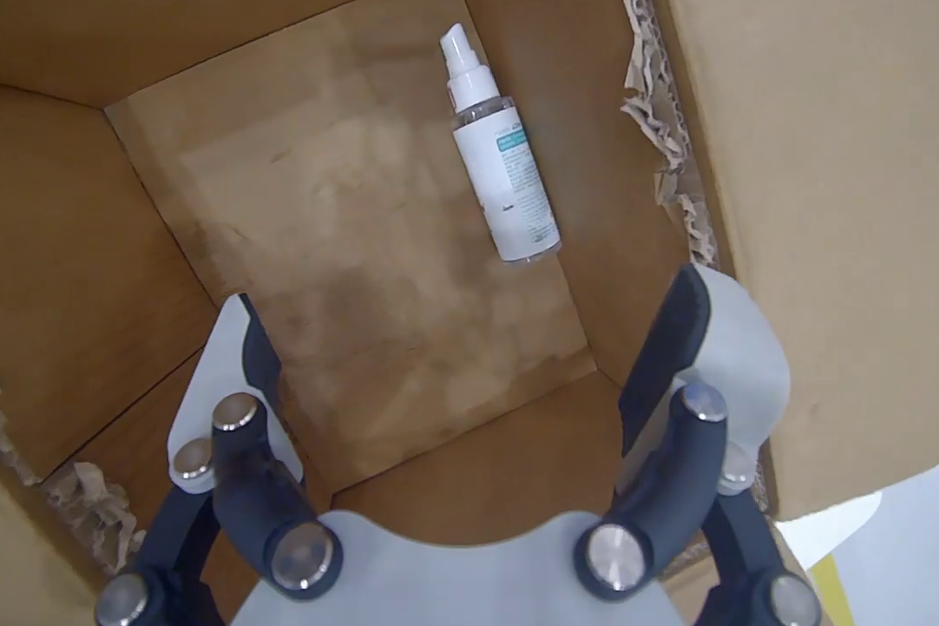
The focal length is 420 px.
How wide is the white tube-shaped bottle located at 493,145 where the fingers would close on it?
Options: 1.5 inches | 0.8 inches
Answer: 1.5 inches
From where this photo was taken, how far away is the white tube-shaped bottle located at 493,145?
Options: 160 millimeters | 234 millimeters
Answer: 234 millimeters
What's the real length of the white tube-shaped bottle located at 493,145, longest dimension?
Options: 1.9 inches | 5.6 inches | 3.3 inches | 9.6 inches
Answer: 5.6 inches
